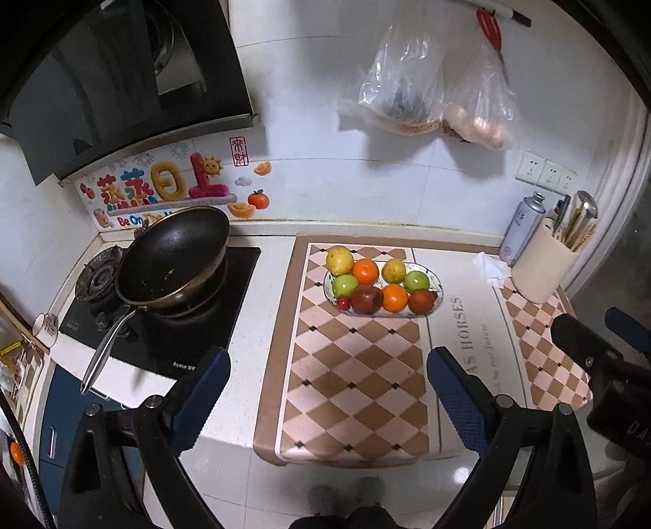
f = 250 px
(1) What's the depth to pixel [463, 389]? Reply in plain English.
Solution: I'd estimate 7.6cm.
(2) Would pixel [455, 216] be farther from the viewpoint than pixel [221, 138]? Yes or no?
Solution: Yes
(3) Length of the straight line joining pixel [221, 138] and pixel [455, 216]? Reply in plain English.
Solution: 65.6cm
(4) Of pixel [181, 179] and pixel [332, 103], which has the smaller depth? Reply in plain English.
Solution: Pixel [332, 103] is in front.
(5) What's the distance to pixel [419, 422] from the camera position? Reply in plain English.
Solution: Approximately 36.8cm.
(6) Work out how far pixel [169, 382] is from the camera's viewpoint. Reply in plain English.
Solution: Maybe 41.0cm.
